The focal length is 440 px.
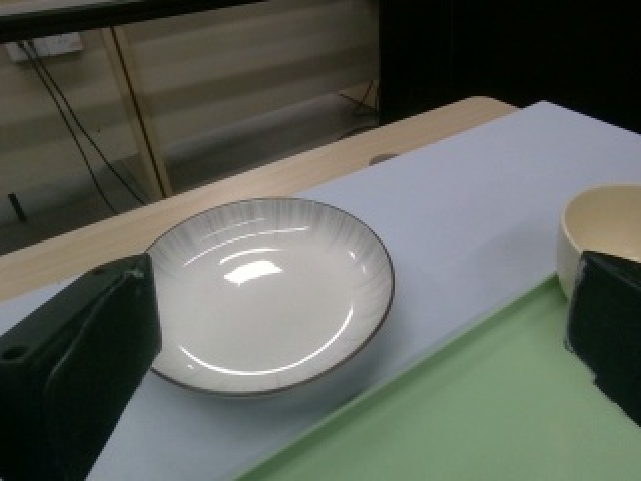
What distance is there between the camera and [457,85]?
1181 mm

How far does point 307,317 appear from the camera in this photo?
0.972 feet

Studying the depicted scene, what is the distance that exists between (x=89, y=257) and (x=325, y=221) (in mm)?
223

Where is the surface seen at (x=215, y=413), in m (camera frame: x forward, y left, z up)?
(0.250, 0.061, -0.100)

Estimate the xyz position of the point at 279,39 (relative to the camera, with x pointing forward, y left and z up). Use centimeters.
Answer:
(153.0, 14.5, 71.1)

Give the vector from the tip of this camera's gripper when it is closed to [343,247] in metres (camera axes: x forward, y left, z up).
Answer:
(0.220, -0.008, 0.002)

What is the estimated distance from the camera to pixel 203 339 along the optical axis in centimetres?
28.4

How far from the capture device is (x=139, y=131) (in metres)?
1.40

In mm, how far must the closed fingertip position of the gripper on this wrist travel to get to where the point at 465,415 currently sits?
169

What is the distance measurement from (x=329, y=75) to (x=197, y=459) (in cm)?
167.2

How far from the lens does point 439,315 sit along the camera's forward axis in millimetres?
298

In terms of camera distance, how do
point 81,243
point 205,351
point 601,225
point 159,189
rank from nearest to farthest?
point 205,351
point 601,225
point 81,243
point 159,189

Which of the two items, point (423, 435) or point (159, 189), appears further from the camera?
point (159, 189)

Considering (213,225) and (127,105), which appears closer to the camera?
(213,225)

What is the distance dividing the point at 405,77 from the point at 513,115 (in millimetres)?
861

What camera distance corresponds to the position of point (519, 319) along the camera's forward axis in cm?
28.8

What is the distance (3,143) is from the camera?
1.22 m

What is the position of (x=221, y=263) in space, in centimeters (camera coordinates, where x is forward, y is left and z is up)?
(33.7, 7.7, -1.8)

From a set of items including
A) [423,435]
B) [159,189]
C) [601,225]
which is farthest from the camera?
[159,189]

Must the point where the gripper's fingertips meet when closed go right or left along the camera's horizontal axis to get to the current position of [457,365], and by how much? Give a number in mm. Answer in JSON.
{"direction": "right", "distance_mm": 74}

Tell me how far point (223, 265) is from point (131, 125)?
124.5cm

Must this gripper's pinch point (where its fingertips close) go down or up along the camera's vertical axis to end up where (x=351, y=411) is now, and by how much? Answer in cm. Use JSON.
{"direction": "down", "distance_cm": 8.5}

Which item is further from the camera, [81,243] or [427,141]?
[427,141]

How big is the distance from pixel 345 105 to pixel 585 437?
204.7cm

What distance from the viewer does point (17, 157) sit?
1.25m

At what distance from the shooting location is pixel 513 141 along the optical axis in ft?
1.60

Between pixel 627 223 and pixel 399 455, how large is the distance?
0.23 meters
